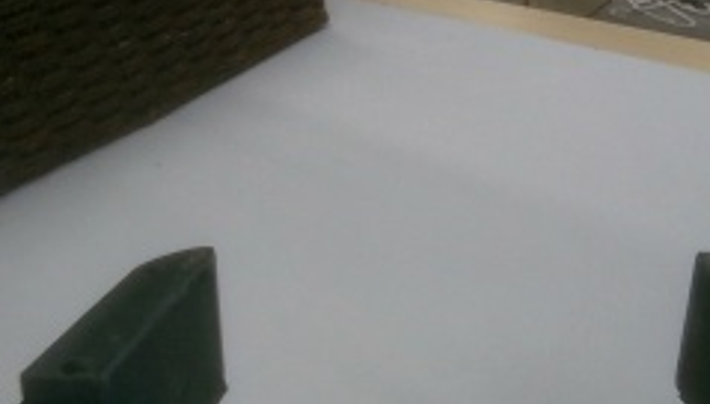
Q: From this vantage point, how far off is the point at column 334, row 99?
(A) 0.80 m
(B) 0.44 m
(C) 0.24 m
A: B
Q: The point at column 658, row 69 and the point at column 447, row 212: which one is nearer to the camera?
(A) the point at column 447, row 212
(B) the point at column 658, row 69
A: A
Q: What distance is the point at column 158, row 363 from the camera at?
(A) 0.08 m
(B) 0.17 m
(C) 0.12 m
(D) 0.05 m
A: A
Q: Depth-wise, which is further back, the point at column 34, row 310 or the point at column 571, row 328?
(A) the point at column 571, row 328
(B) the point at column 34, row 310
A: B
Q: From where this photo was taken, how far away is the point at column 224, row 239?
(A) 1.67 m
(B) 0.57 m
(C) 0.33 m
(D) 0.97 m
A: C
